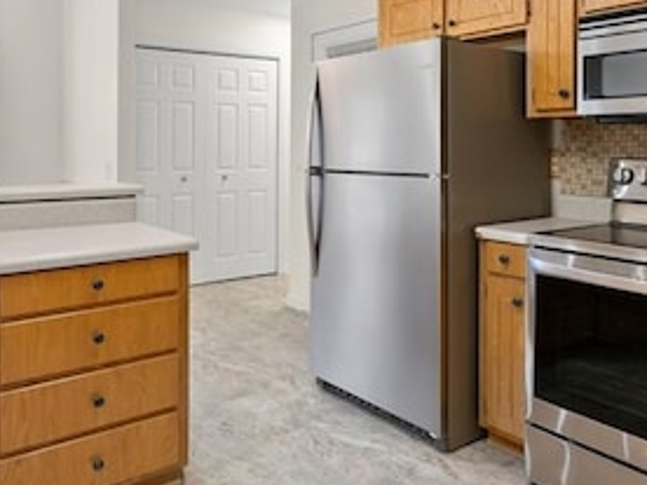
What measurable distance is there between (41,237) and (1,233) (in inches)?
8.6

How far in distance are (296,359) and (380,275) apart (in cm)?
113

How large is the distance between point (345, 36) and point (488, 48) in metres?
1.73

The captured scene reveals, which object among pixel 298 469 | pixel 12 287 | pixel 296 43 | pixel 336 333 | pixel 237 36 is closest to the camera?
pixel 12 287

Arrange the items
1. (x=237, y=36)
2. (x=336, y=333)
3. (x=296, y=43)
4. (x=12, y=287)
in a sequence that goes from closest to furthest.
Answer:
(x=12, y=287), (x=336, y=333), (x=296, y=43), (x=237, y=36)

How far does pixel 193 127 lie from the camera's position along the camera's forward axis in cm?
543

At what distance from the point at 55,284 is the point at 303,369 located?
1.94 metres

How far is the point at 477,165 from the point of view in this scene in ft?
8.98

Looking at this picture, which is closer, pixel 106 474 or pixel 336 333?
pixel 106 474

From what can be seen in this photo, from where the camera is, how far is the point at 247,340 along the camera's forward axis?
4.20 m

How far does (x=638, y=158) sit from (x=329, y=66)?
1403 millimetres

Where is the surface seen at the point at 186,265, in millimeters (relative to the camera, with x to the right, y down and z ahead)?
(-497, 73, 2328)

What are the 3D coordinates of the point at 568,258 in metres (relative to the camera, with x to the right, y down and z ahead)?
(0.84, 0.04, 2.34)

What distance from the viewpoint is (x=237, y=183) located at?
581 cm

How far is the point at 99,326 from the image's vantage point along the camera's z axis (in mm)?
2141

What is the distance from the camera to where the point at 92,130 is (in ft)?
15.8

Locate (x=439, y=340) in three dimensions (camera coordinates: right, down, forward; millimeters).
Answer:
(463, 381, 2760)

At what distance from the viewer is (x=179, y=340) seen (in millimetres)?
2345

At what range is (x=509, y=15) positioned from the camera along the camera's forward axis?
278cm

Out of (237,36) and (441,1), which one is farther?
(237,36)

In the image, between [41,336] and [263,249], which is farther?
[263,249]

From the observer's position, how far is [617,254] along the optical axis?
2191mm

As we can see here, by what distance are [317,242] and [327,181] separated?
0.32 m
